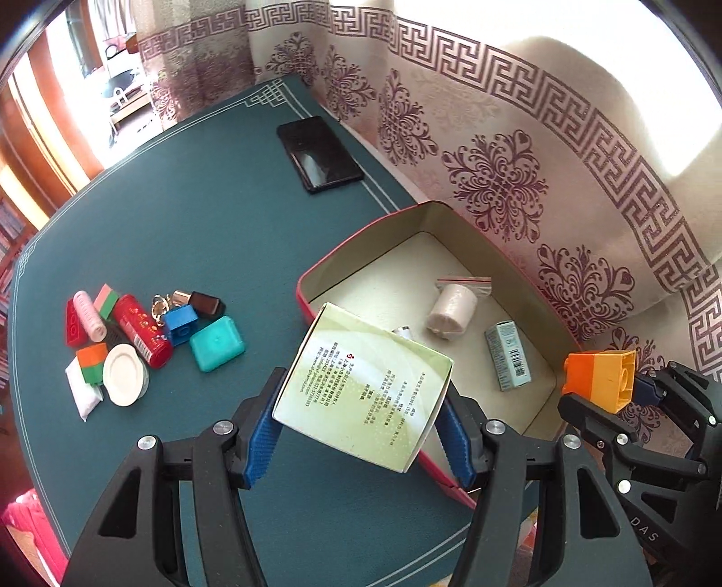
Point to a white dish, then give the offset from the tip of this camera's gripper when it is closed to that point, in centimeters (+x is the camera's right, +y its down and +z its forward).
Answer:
[122, 374], offset (-22.9, 3.5, 6.2)

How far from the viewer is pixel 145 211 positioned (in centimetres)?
28.0

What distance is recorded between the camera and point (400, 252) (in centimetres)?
26.7

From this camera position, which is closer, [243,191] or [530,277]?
[530,277]

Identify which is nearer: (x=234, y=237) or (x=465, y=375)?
(x=465, y=375)

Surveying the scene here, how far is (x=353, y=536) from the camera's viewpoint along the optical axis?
170 millimetres

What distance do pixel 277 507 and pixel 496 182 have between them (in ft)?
1.162

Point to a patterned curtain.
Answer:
(519, 172)

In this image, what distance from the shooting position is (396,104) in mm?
233

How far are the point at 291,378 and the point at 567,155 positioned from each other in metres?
0.233

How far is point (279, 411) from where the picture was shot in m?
0.083

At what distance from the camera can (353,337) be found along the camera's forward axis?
8.9 cm

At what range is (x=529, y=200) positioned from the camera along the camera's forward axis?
19.9 centimetres

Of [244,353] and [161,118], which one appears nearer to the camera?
[244,353]

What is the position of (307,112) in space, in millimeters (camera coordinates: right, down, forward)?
(-74, -299, 352)

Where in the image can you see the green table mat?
(203, 235)

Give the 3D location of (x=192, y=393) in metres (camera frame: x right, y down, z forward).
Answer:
(-0.148, 0.082, 0.210)

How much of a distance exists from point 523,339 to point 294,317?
0.222 m

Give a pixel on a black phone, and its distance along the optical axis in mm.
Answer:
[319, 154], 309 mm

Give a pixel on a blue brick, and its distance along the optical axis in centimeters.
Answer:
(181,323), 20.3 centimeters

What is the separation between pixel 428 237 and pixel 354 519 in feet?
0.913

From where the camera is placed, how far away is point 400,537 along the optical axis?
16.9cm

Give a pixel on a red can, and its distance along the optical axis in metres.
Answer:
[142, 330], 0.202 metres
